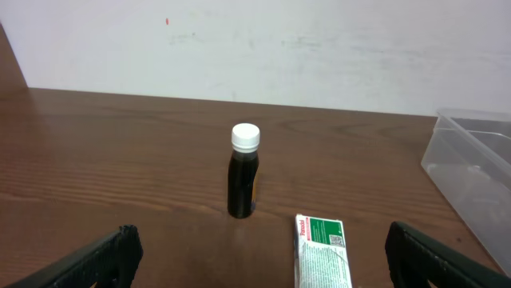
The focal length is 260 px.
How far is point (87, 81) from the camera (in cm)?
61.5
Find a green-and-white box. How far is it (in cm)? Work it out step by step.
Pixel: (322, 268)
Edges: (295, 251), (346, 251)
Span in the image = 346 - 295 = 51 px
Actual span: about 5.0 cm
Depth = focal length * actual span / span in the image = 260 * 5.0 / 51 = 25.5 cm
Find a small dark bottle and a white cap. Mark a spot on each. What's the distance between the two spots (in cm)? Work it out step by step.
Small dark bottle: pixel (243, 164), depth: about 28.0 cm
White cap: pixel (245, 131), depth: about 27.1 cm
Gap in the image plane: about 3.5 cm
Depth gap = 28.0 - 27.1 = 0.9 cm
Distance = sqrt(gap in the image plane^2 + depth gap^2) = sqrt(3.5^2 + 0.9^2) = 3.6 cm
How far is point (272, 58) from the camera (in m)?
0.567
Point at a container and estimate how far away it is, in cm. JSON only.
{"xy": [467, 156], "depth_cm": 33.8}
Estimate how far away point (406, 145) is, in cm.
50.0
